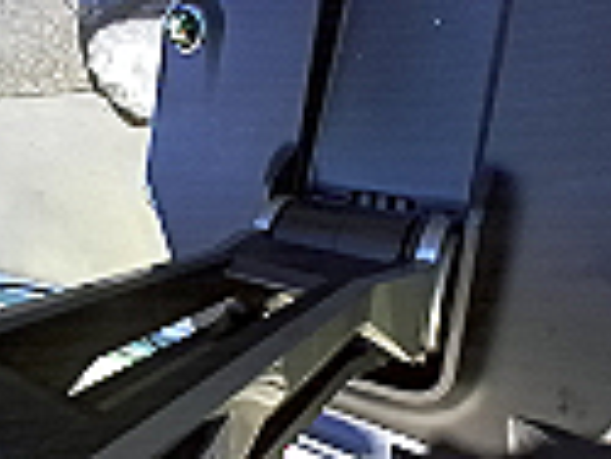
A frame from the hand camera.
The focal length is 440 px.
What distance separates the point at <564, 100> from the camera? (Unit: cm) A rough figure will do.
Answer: It's 38 cm away.
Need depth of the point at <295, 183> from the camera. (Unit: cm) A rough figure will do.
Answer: Depth: 50 cm.
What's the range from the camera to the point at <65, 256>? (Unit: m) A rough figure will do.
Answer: 1.08 m.
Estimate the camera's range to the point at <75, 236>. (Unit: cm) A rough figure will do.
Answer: It's about 107 cm away.
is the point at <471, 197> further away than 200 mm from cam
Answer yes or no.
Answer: yes
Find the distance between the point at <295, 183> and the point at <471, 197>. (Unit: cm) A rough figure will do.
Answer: It comes to 20 cm.
